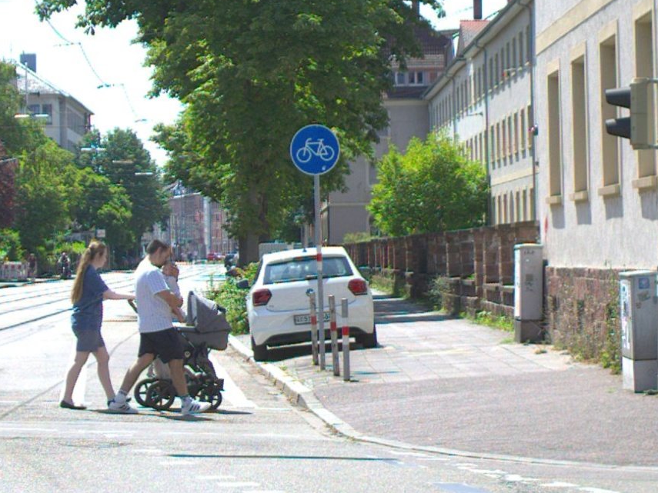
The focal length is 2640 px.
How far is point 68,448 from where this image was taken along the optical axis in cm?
2024

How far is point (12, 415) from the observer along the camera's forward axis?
24.0 metres

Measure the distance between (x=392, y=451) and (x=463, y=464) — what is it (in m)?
1.20

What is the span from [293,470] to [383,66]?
41622mm

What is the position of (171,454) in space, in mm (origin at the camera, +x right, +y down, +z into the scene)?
(-1190, 1558, 19853)

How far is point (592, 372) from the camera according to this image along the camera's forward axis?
2735 cm

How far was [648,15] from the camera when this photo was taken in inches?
1053

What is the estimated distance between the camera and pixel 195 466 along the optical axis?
1875 centimetres

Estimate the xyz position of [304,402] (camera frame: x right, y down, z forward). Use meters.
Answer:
(-0.25, 1.61, 27.33)

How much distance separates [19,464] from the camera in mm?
18684

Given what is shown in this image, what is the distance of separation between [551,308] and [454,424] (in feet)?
38.5

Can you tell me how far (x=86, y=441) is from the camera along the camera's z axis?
21055 millimetres

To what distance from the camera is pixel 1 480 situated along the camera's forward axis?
17.2 m

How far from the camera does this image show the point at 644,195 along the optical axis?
2728cm

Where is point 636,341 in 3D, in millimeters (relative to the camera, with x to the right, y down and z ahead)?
(3157, 967, 27118)

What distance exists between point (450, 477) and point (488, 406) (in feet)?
22.0
